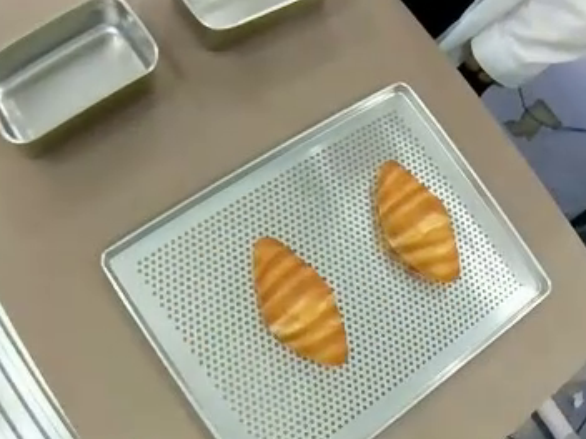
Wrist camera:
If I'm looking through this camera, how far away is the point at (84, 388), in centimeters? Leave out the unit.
55.7

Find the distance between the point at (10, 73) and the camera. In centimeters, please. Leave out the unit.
62.5

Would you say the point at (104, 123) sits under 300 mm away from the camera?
no

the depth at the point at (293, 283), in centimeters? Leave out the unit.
57.5

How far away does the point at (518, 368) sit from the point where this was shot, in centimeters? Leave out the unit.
63.3

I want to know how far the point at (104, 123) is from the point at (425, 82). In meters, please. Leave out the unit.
0.384

